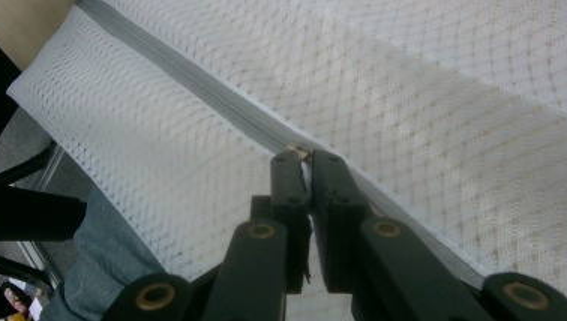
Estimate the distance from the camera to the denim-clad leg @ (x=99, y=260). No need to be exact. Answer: 25 cm.
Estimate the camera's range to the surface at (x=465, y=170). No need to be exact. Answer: 14 cm.
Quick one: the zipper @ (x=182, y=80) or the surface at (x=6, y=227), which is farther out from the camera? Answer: The surface at (x=6, y=227).
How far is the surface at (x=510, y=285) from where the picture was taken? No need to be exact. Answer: 6 cm.
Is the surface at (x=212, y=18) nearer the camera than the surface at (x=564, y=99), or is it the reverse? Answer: The surface at (x=564, y=99).
